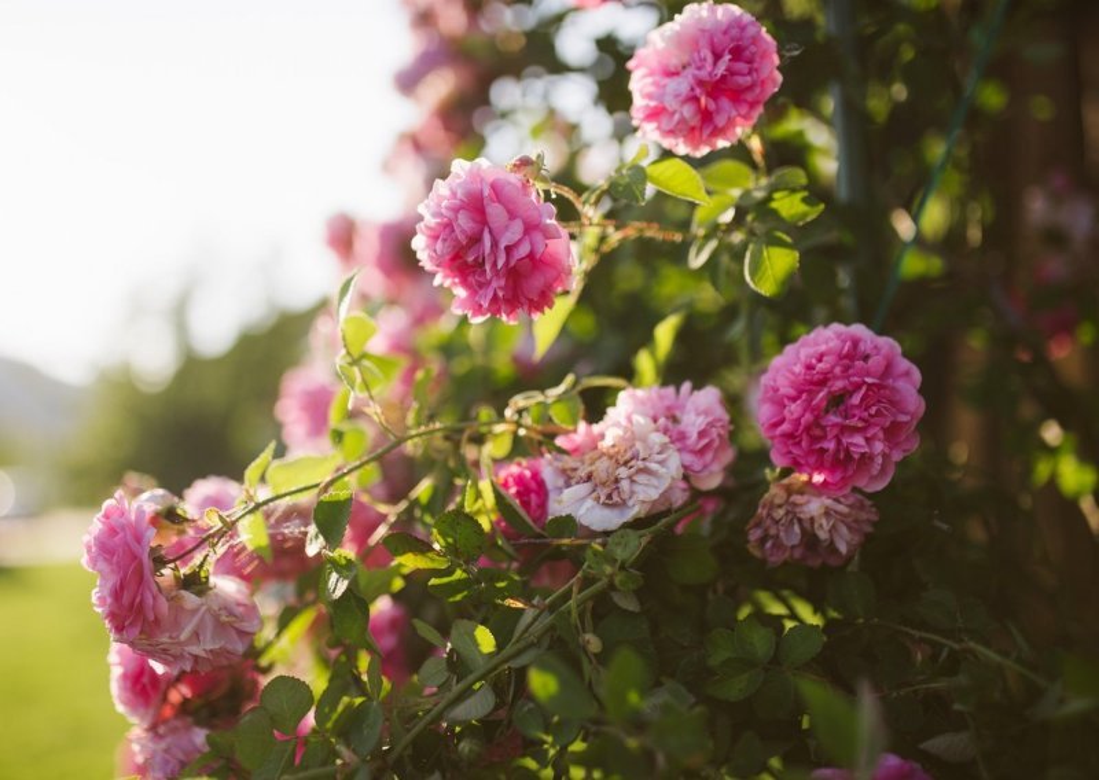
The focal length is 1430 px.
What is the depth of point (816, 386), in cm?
55.6
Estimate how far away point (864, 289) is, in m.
0.733
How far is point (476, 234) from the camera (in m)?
0.540
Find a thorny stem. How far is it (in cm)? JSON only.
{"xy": [334, 478], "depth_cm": 59.4}
